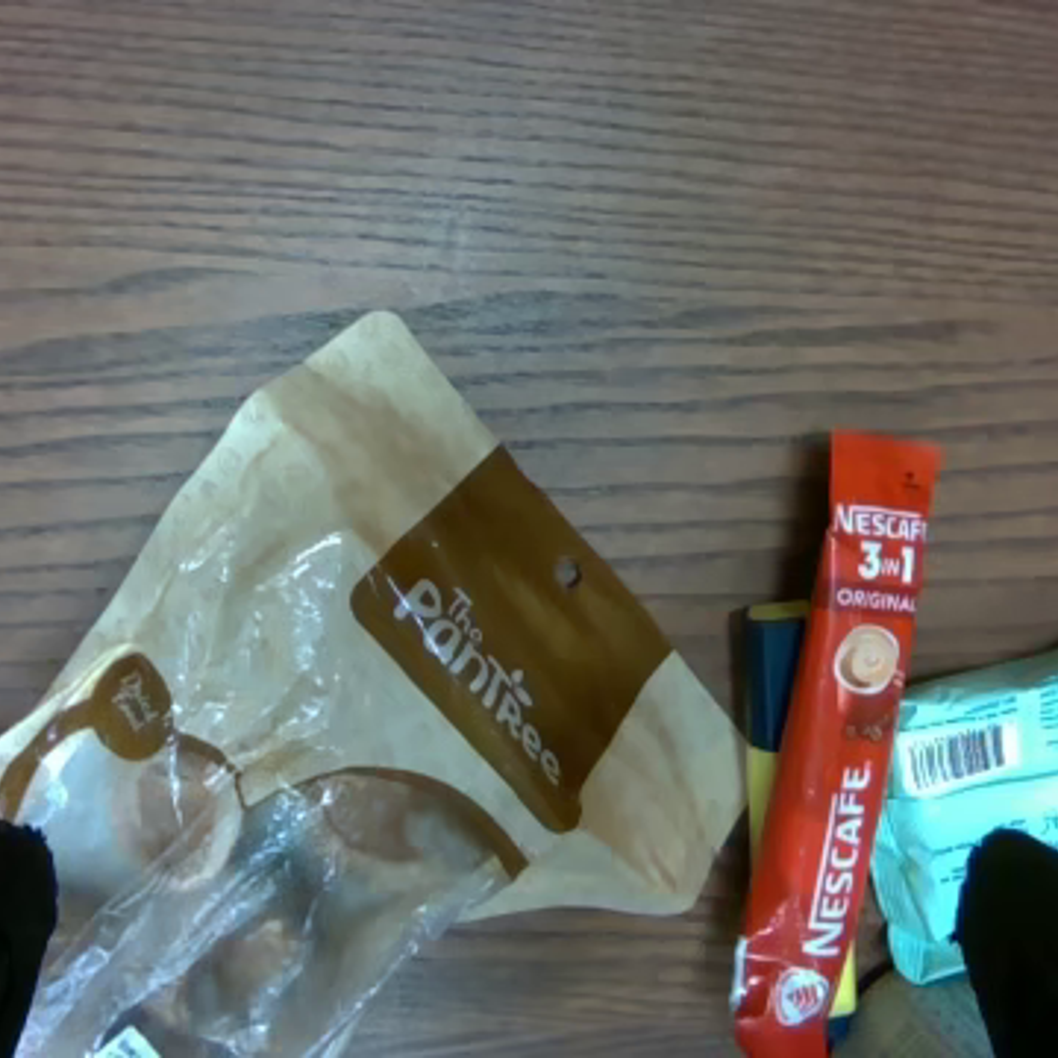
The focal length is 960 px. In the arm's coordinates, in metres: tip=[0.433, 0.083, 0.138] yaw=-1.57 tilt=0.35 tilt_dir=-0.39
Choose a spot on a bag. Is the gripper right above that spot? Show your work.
Bag: at (377, 733)
Where the gripper would land: (439, 635)
Gap right in the image ~ -0.013 m
Gap up in the image ~ -0.022 m
Image right, in the arm's axes = (cos(yaw), sin(yaw)) = (cos(-1.57), sin(-1.57)) = (0.001, -1.000)
Image up, in the arm's axes = (-sin(yaw), cos(yaw)) = (1.000, 0.001)
Move = gap right * image right + gap up * image up = -0.013 * (0.001, -1.000) + (-0.022) * (1.000, 0.001) = (-0.022, 0.013) m
Goal = tip + move = (0.433, 0.083) + (-0.022, 0.013) = (0.411, 0.096) m
Length of the move = sqrt((-0.022)**2 + 0.013**2) = 0.026 m
Lined up (within 0.02 m)? 0.026 >= 0.02, so no
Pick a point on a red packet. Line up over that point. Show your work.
Red packet: at (853, 665)
Where the gripper would land: (439, 635)
Gap right in the image ~ 0.097 m
Gap up in the image ~ -0.011 m
Image right, in the arm's axes = (cos(yaw), sin(yaw)) = (cos(-1.57), sin(-1.57)) = (0.001, -1.000)
Image up, in the arm's axes = (-sin(yaw), cos(yaw)) = (1.000, 0.001)
Move = gap right * image right + gap up * image up = 0.097 * (0.001, -1.000) + (-0.011) * (1.000, 0.001) = (-0.011, -0.097) m
Goal = tip + move = (0.433, 0.083) + (-0.011, -0.097) = (0.422, -0.014) m
Length of the move = sqrt((-0.011)**2 + (-0.097)**2) = 0.098 m
Lined up already (within 0.02 m)? 0.098 >= 0.02, so no
